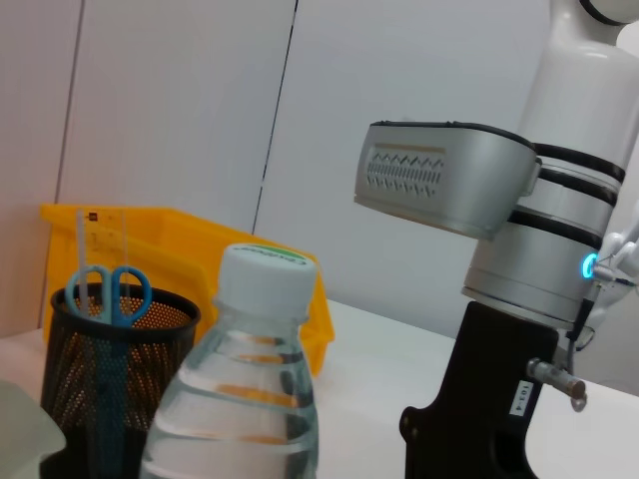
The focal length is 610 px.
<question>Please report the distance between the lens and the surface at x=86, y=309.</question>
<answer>350 mm</answer>
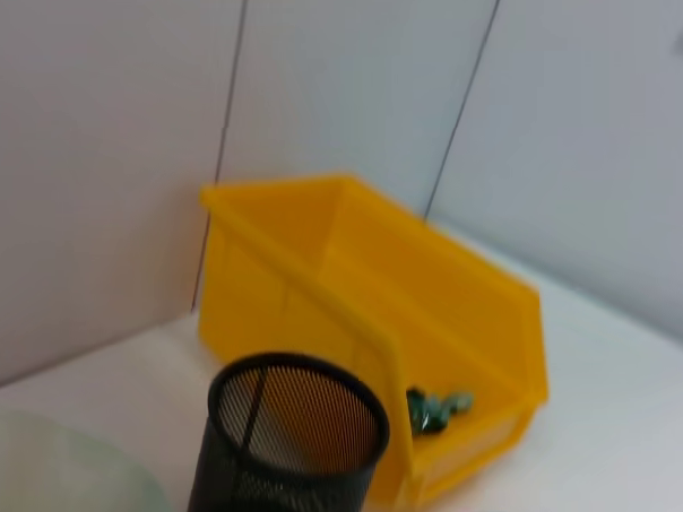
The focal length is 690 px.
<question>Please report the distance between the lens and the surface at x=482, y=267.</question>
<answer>452 mm</answer>
